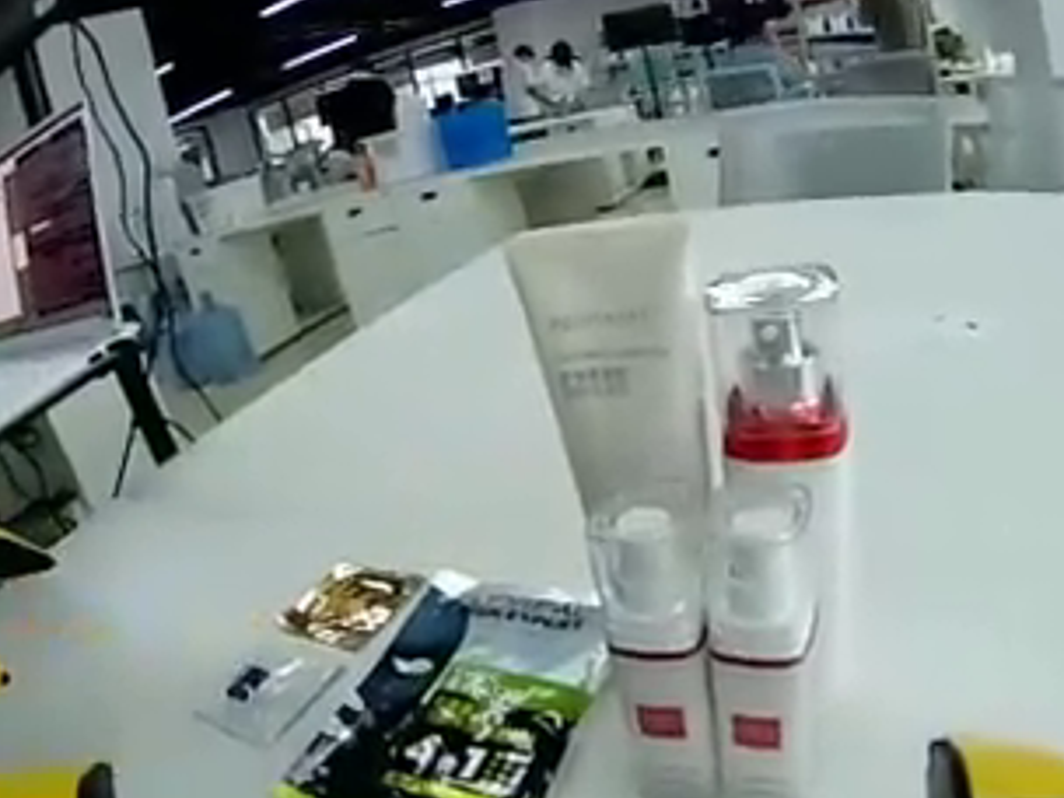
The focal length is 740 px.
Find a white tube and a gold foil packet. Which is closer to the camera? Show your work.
White tube: pixel (607, 288), depth ≈ 21.1 cm
Gold foil packet: pixel (358, 596), depth ≈ 39.8 cm
Compare the depths: 21.1 < 39.8
Answer: white tube
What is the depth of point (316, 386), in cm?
76.2
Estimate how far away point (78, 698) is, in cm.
35.8
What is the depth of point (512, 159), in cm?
275.9
